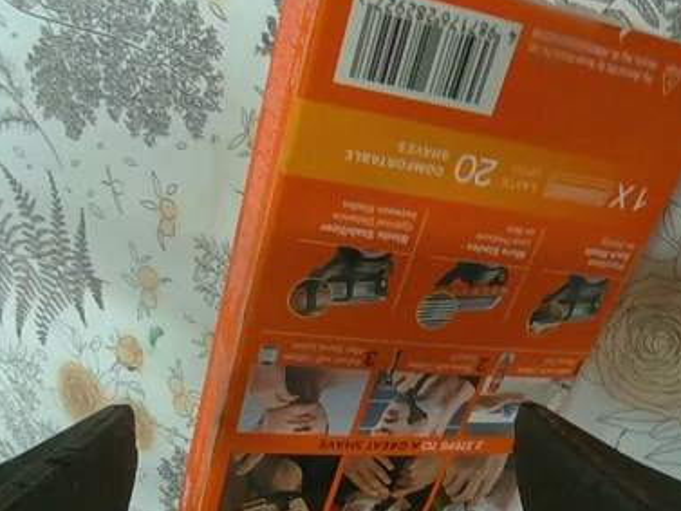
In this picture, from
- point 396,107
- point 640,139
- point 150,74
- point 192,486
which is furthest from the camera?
point 150,74

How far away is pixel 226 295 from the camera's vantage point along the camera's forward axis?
17.0 centimetres

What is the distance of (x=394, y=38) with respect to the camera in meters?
0.135

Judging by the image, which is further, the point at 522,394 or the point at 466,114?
the point at 522,394

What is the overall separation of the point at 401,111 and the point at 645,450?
0.133 m

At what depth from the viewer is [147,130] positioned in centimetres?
29.7

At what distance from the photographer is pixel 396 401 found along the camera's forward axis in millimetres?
180

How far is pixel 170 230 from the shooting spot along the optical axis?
0.302m

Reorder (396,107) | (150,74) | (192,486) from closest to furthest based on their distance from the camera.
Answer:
(396,107)
(192,486)
(150,74)

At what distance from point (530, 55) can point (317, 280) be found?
0.063 metres

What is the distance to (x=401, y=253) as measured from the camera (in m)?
0.158

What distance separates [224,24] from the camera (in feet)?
0.861

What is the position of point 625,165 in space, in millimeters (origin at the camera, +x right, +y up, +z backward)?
(65, 20, -165)

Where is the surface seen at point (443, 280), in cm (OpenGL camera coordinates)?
(2.4, -0.6, -16.5)

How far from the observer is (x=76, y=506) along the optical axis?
109 mm

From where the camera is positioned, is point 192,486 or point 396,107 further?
point 192,486

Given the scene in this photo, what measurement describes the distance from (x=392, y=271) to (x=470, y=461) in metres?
0.072

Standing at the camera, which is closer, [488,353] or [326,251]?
[326,251]

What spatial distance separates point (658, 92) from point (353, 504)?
12.9 centimetres

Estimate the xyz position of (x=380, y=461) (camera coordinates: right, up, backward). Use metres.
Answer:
(0.011, -0.056, -0.189)

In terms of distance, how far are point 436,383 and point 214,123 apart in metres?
0.145

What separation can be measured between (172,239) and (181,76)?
66 millimetres

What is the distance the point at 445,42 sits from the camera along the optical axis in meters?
0.138
